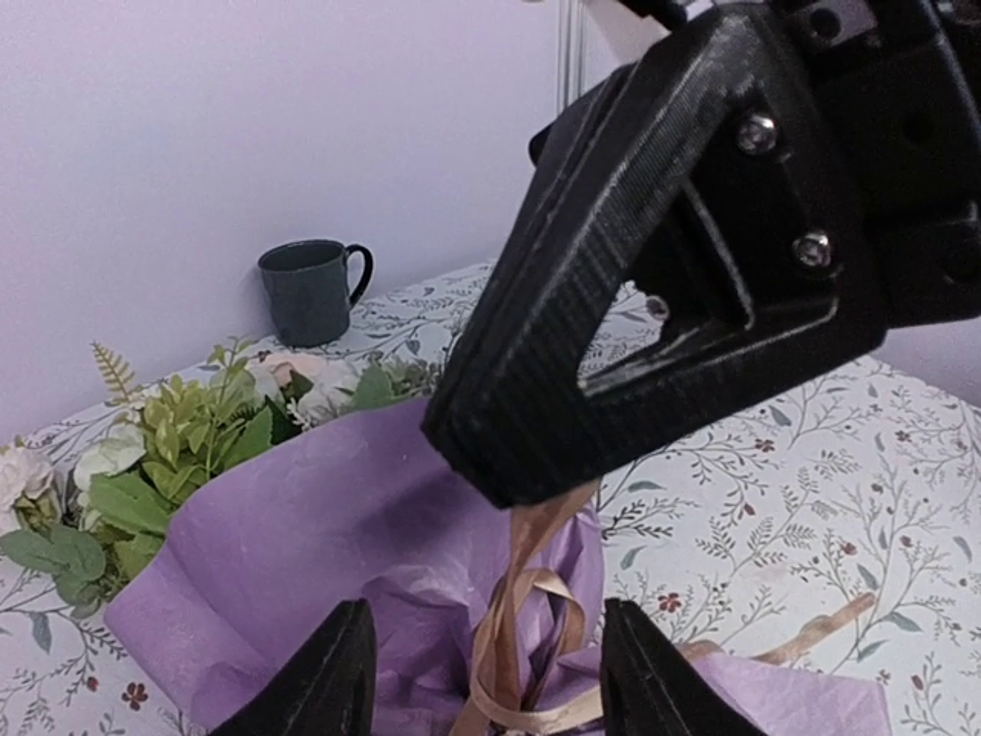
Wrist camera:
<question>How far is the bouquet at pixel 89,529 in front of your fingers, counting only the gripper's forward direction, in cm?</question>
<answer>Roughly 9.4 cm.</answer>
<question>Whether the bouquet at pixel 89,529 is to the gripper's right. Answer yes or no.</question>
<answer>no</answer>
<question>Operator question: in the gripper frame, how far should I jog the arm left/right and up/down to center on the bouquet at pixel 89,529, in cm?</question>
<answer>21.7 cm to the left; 9.0 cm down.</answer>
